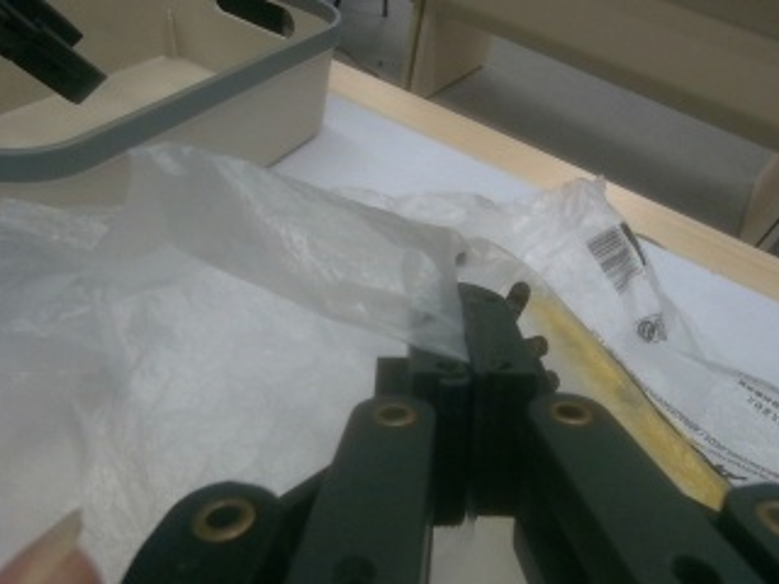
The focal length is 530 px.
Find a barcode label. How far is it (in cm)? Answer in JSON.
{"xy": [612, 249], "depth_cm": 31.4}
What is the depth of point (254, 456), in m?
0.231
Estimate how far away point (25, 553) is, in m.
0.200
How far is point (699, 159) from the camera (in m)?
2.032
